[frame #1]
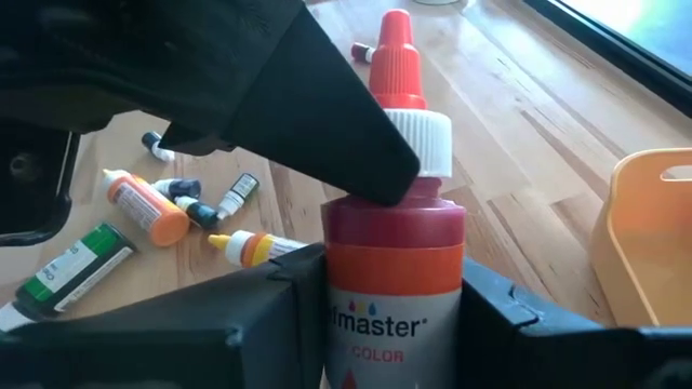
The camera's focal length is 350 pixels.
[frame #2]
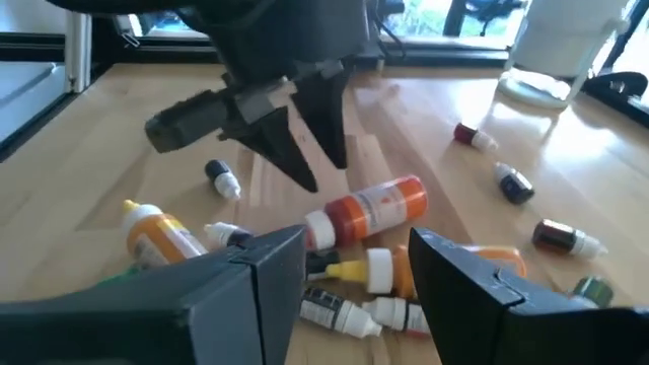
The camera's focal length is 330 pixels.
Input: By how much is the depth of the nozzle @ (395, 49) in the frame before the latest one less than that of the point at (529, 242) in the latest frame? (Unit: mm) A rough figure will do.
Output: 181
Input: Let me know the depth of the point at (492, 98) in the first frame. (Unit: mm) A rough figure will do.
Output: 386
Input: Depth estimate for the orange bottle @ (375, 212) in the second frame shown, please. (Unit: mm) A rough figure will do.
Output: 238
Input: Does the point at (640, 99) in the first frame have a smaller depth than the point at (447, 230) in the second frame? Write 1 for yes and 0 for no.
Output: 0
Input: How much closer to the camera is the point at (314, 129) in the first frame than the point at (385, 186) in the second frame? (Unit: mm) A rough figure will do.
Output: 187
